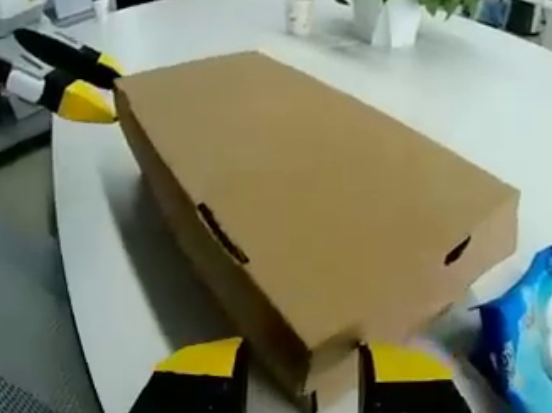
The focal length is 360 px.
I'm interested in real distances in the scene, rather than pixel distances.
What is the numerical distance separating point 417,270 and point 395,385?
50mm

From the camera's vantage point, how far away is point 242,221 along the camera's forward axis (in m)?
0.140

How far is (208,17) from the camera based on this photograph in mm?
917

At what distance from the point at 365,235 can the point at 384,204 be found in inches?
0.77

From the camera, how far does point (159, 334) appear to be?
8.63 inches

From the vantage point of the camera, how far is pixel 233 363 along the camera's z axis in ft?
0.306

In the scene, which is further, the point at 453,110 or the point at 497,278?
the point at 453,110

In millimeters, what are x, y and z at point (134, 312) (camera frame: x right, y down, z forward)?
(-101, 76, 232)

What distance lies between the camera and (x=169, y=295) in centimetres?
24.3

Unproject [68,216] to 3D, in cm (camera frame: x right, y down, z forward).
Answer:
(-20.4, 1.4, 30.9)

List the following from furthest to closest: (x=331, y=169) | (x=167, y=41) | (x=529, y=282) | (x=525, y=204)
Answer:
(x=167, y=41) → (x=525, y=204) → (x=529, y=282) → (x=331, y=169)

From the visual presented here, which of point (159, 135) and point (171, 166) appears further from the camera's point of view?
point (159, 135)

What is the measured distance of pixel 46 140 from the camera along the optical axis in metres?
2.041

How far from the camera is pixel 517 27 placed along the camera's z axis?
305.9 cm

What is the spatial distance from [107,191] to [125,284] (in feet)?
0.409

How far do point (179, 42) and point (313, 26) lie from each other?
32.0 cm

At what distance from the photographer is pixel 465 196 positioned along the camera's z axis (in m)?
0.148
